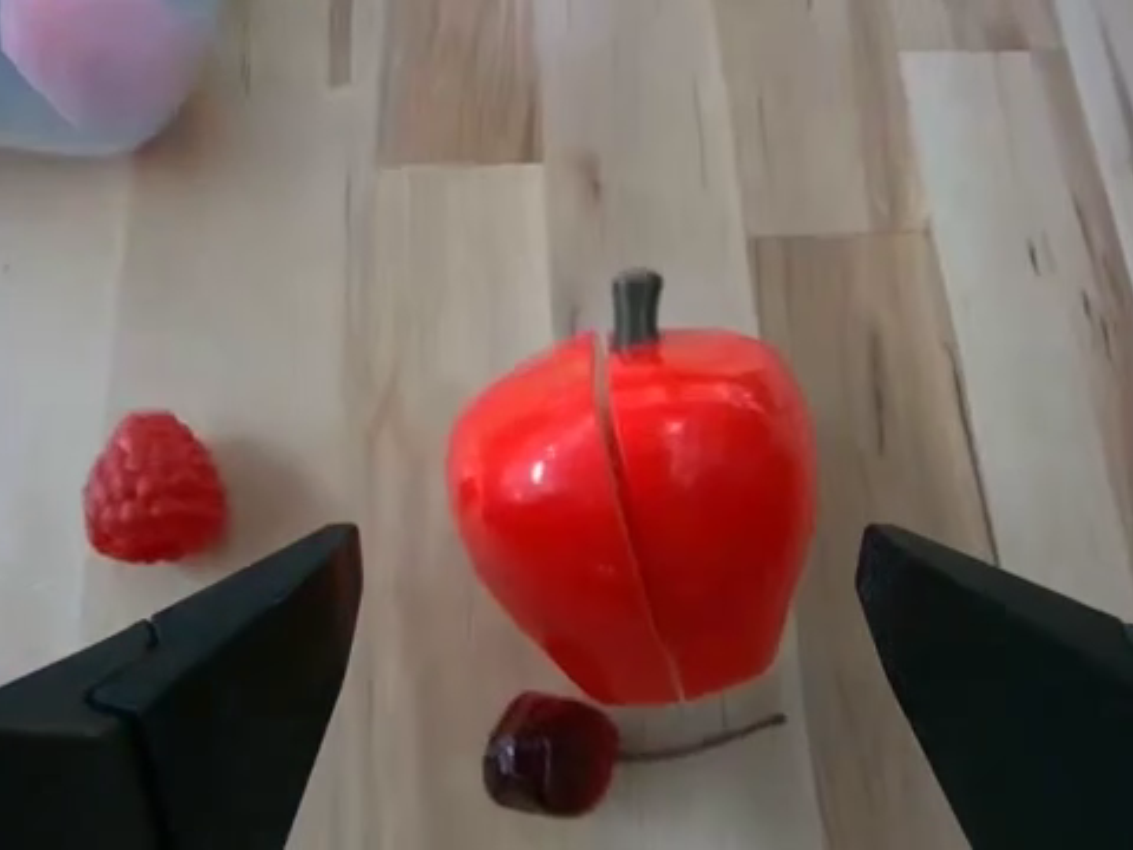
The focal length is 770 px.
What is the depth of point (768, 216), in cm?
17.0
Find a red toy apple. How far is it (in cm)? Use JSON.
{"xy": [638, 520], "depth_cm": 10.3}
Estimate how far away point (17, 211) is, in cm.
16.0
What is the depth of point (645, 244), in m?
0.166
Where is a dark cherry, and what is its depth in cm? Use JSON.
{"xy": [553, 754], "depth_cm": 12.3}
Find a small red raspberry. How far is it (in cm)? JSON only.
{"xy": [154, 487], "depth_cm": 13.0}
